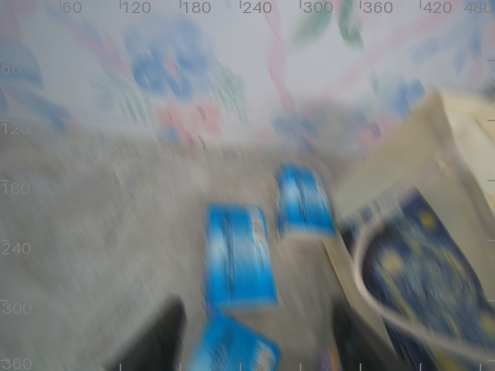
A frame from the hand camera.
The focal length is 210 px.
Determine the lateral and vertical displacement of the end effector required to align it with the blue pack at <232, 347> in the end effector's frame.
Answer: left: 1.1 inches / down: 6.4 inches
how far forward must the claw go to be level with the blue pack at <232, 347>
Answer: approximately 2.7 inches
